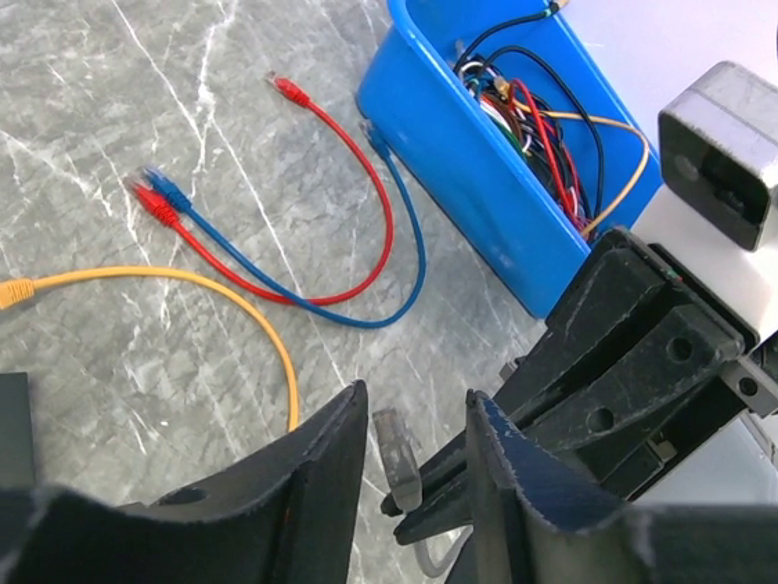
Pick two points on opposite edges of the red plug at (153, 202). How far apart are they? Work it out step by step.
Real size ~ 4.5 cm
Opposite edges: (131, 180), (176, 225)
Apparent size = sqrt((176 - 131)**2 + (225 - 180)**2) = 64 px
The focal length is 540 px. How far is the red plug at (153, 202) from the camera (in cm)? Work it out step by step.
Depth = focal length * real size / apparent size = 540 * 4.5 / 64 = 38.0 cm
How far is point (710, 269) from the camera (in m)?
0.178
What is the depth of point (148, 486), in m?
0.342
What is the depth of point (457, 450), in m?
0.187
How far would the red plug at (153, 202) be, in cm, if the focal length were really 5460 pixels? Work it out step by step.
Depth = focal length * real size / apparent size = 5460 * 4.5 / 64 = 383.9 cm
